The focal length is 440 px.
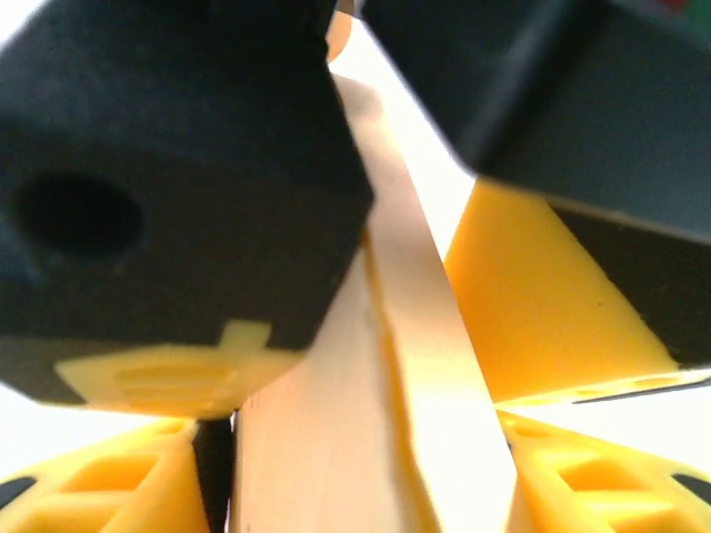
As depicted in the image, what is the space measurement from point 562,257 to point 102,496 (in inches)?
3.02

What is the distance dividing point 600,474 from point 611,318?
26 millimetres

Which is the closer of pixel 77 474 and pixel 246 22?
pixel 246 22

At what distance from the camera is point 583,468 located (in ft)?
0.23

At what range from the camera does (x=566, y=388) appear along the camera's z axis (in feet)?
0.22

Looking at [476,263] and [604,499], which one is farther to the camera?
[476,263]

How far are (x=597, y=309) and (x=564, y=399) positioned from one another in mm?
21

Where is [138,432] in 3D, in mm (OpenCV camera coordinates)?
(-38, 29, 77)

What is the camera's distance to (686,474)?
2.46 inches

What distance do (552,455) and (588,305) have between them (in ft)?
0.08

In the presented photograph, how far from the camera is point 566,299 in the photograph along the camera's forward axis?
7.0cm

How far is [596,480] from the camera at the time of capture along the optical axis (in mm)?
70

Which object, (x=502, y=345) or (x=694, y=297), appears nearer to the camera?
(x=694, y=297)

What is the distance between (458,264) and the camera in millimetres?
96

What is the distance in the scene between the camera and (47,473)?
0.209 feet

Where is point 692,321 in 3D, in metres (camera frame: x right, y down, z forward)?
(0.042, 0.007, 0.053)

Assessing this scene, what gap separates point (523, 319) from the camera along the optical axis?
0.254ft
